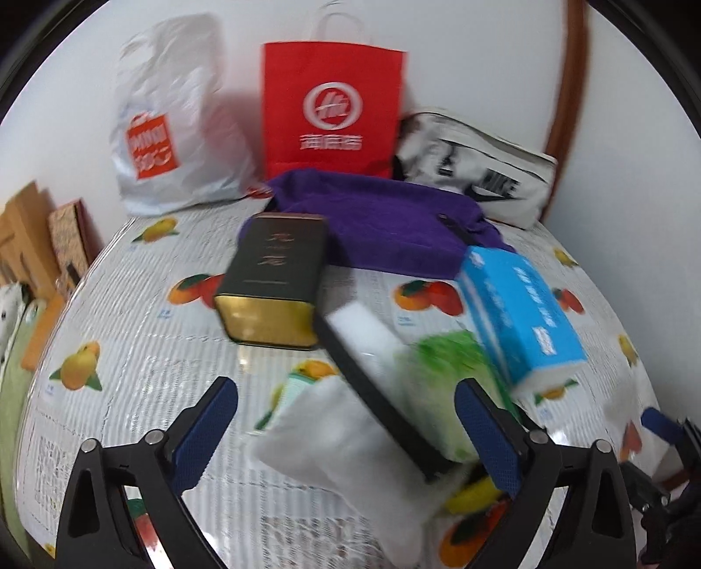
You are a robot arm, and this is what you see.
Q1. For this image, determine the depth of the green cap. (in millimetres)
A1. No green cap visible

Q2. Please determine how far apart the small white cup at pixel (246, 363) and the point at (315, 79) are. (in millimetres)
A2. Can't see any small white cup

Q3. Depth reading at the black flat bar? (in millimetres)
A3. 149 millimeters

Q4. Point to a blue rectangular tissue pack.
A4. (521, 315)

Q5. Estimate the real-world distance between the point at (342, 320) and the point at (401, 172). (in millimetres)
A5. 419 millimeters

Q6. What's the depth of the point at (264, 475) in this frame? (in millimetres)
A6. 149 millimeters

